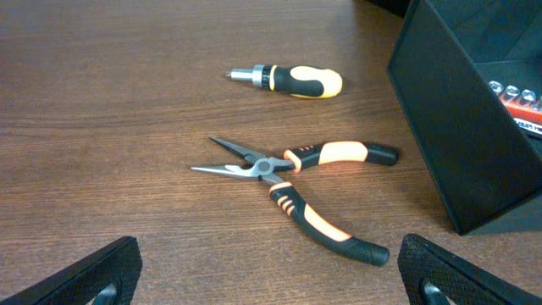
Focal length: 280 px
Q: how far are the fingertips from the screwdriver at pixel (307,81)?
A) 18.8 centimetres B) 10.6 centimetres
A
